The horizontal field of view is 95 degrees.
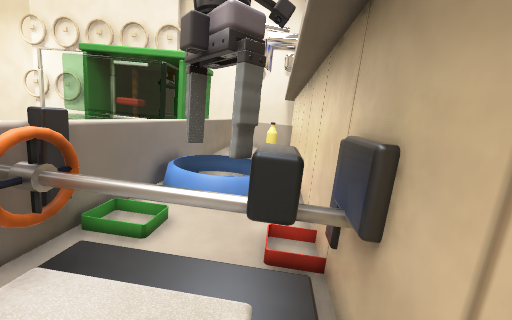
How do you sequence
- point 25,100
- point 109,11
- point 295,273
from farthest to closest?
point 25,100 > point 109,11 > point 295,273

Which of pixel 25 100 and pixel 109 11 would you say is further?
pixel 25 100

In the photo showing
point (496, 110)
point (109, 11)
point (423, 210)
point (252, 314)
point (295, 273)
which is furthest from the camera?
point (109, 11)

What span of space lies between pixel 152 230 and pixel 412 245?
0.433 m

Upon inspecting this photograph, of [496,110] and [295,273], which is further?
[295,273]

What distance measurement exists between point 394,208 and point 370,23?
0.245 m

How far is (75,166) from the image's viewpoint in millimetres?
343

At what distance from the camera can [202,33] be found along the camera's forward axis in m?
0.250

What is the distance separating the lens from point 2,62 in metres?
2.448

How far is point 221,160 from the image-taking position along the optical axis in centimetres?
96.1

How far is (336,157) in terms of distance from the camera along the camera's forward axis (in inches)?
15.46

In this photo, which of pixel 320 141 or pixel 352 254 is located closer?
pixel 352 254

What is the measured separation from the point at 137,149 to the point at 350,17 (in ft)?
1.836

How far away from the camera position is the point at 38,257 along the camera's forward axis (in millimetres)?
354

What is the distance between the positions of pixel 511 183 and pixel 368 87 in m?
0.209

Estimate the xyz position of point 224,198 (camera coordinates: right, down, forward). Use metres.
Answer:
(-0.036, 0.044, 0.266)

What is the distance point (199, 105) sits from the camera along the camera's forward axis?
0.339 metres

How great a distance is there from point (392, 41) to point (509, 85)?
15.2 cm

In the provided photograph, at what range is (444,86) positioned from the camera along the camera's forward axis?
0.488 ft

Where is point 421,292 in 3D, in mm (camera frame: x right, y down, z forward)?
(104, 83, 147)

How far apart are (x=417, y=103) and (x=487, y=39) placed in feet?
0.194

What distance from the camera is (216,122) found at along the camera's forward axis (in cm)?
135.8

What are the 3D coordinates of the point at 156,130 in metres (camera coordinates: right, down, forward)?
(-0.298, -0.088, 0.703)
